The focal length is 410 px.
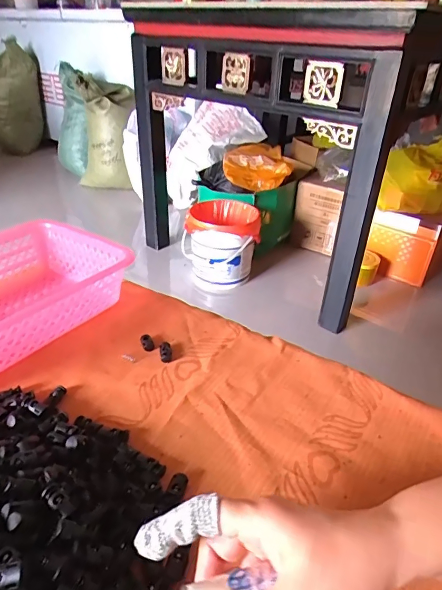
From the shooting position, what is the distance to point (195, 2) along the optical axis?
1.31m

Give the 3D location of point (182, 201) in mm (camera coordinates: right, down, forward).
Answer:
(-206, -496, 2190)

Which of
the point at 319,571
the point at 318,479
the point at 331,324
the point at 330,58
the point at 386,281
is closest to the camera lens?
the point at 319,571

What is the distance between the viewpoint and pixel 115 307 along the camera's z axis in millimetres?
574

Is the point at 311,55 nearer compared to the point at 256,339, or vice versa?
the point at 256,339

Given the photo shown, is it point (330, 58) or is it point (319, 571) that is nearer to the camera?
point (319, 571)

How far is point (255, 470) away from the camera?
14.36 inches

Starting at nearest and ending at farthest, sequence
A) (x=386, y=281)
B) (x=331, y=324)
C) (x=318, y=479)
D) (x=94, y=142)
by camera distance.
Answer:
(x=318, y=479) < (x=331, y=324) < (x=386, y=281) < (x=94, y=142)

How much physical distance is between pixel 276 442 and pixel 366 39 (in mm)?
928

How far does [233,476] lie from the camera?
1.172ft

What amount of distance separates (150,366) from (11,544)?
23.2 centimetres

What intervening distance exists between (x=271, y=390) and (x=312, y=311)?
51.72 inches

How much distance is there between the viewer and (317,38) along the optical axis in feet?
3.38

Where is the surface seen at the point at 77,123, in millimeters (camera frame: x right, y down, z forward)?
(-825, -986, 2369)

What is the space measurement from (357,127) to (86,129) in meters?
1.80

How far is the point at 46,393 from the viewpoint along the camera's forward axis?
43.3 centimetres

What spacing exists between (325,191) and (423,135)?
412 mm

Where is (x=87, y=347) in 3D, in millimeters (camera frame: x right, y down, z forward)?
(-165, 65, 507)

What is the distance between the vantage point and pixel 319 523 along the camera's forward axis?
234mm

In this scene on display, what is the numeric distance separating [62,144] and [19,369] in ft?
7.91

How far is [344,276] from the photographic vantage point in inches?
54.04

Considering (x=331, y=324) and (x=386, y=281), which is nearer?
(x=331, y=324)

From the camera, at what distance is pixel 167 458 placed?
37.3 centimetres
